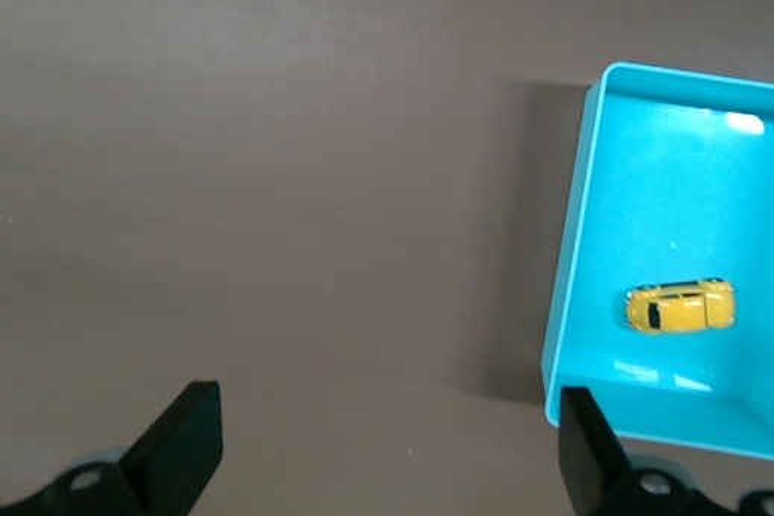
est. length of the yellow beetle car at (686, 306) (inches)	4
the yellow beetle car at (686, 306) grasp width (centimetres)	5
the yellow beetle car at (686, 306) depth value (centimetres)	56
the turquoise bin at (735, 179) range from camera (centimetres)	58
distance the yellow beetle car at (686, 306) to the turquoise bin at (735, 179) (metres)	0.14
